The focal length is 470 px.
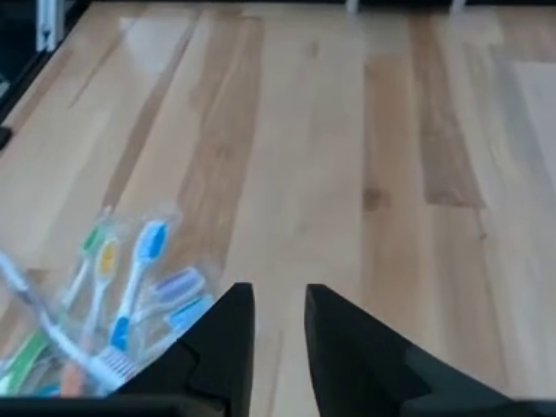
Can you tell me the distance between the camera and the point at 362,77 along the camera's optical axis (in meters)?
0.441

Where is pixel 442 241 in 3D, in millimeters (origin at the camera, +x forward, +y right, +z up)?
(319, 107, -22)

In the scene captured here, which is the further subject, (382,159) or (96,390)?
(382,159)

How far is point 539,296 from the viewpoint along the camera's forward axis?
292 mm

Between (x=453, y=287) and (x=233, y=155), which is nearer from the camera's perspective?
(x=453, y=287)

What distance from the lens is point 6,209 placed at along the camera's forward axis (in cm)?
33.9

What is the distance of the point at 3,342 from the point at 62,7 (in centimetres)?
38.7

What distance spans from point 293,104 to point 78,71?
0.725ft

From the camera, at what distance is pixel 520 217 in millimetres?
331

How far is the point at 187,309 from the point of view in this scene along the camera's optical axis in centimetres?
27.2

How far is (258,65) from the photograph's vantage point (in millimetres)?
458

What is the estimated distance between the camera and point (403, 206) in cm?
33.9

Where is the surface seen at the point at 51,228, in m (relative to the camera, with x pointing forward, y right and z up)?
(0.328, -0.165, -0.014)

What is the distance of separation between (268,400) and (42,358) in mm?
130

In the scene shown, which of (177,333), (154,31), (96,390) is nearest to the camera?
(96,390)

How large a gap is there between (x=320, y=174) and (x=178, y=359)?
30.1cm

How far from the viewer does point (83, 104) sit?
42.2 cm

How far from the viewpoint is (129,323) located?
0.263m

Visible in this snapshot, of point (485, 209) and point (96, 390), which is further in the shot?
point (485, 209)

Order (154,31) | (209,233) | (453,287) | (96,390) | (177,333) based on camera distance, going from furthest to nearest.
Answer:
(154,31) → (209,233) → (453,287) → (177,333) → (96,390)

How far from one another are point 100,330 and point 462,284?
0.220 m

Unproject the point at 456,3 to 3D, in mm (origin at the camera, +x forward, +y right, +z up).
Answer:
(505, 182, 210)

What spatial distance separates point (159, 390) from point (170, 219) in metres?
0.282
